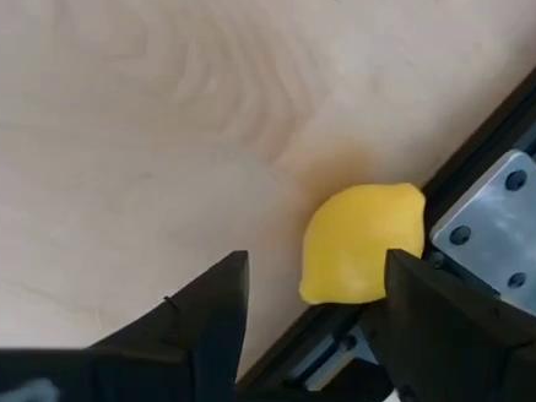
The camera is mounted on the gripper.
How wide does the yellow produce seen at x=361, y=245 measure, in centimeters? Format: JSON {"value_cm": 4.6}
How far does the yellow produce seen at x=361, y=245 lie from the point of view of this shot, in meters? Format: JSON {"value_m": 0.148}
